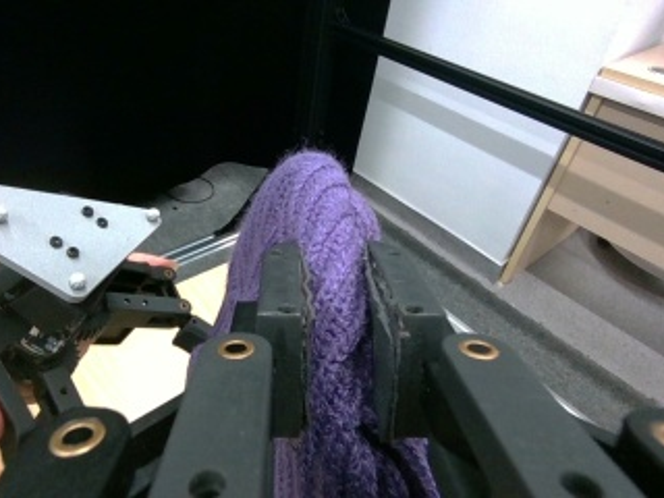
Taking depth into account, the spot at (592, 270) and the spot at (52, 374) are 1.80 metres apart.
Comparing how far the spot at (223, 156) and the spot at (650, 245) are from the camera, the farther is the spot at (223, 156).
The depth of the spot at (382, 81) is 1.62 metres.
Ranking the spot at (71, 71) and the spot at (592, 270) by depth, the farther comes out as the spot at (592, 270).
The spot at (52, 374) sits 0.19 metres from the camera.
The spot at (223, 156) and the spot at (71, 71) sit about 0.67 metres from each other.
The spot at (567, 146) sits 1.26 metres from the camera.
